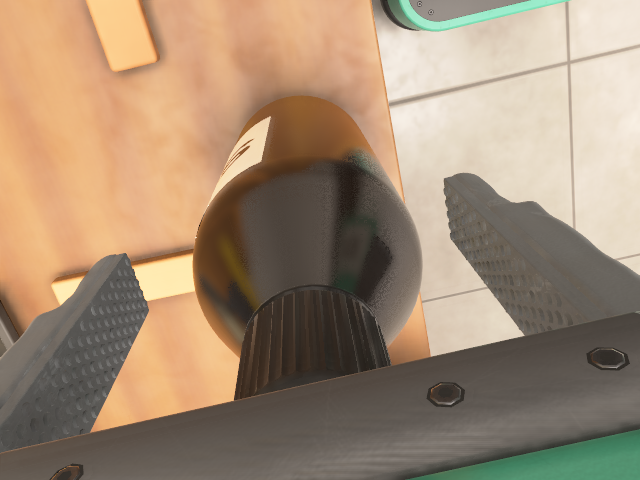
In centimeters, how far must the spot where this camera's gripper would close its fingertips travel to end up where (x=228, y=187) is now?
3.2

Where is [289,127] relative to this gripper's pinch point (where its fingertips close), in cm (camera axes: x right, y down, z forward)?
(-0.4, -5.4, 5.8)

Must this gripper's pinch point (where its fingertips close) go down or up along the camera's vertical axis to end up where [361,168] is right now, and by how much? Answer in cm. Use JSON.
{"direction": "up", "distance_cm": 2.8}

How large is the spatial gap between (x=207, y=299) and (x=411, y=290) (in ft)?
0.236

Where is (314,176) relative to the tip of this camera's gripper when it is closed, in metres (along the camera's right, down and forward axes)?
(0.008, -0.024, -0.005)

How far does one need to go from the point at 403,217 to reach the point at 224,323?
2.86 inches

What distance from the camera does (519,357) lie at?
7.0 centimetres

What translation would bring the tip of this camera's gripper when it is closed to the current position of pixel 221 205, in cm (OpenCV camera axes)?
(-2.5, -1.4, 0.1)

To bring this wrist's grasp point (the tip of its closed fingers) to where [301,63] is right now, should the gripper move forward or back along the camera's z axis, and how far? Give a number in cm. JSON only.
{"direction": "forward", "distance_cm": 15.1}

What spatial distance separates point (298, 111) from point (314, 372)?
0.634 ft

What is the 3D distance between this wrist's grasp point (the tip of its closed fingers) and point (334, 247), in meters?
0.027

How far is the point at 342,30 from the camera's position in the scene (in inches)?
12.99

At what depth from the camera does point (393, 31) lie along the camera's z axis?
1082mm

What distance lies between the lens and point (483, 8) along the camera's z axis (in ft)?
2.746

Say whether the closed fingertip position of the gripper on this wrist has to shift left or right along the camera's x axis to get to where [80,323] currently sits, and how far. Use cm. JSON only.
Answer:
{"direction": "left", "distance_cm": 5.4}

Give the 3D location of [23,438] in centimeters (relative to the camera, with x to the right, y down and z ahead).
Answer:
(-6.1, 4.1, 10.8)

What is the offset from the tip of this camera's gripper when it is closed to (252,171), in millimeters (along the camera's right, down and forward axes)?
(-14, -27, 5)

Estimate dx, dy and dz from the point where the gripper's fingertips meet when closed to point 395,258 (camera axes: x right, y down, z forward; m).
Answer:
(0.035, 0.004, -0.009)

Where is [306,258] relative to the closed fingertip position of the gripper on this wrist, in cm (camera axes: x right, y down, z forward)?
(0.6, 0.3, -2.7)

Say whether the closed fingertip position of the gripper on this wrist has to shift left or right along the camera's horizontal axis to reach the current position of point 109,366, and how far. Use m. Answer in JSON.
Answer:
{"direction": "left", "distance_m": 0.050}
